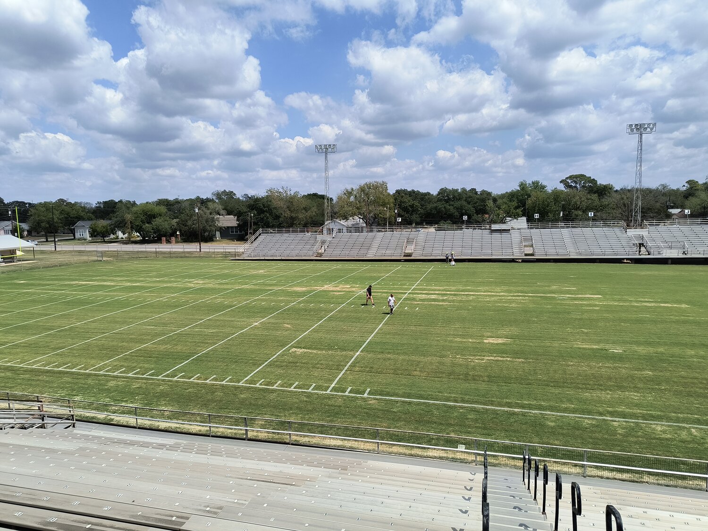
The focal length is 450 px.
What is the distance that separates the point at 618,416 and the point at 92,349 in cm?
2073

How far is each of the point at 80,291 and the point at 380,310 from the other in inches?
966

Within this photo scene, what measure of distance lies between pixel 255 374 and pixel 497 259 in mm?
43088

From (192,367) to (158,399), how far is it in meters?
3.05

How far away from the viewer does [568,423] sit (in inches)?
496

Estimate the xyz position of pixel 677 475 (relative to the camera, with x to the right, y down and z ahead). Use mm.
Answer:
(6921, 4489, 9742)

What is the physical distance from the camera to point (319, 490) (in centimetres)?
843

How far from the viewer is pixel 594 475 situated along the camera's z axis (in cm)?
1006

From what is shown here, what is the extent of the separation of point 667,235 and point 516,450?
186 feet

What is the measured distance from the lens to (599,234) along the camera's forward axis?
58.9 metres

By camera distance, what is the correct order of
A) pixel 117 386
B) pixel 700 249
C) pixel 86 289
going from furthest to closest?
1. pixel 700 249
2. pixel 86 289
3. pixel 117 386

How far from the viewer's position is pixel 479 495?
334 inches

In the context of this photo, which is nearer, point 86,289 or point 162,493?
point 162,493

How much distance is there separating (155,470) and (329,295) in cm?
2365

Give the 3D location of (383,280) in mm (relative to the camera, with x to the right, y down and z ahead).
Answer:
(2577, 1299, 40375)

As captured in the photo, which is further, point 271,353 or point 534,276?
point 534,276

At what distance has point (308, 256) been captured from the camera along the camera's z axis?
204ft

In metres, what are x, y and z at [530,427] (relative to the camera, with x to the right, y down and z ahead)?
(4.81, 4.42, 12.41)

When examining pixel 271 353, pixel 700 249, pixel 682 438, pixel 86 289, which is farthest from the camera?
pixel 700 249

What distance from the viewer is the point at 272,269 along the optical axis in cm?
5000

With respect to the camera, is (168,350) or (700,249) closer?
(168,350)

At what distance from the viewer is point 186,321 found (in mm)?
25438

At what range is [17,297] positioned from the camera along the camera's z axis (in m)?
33.6
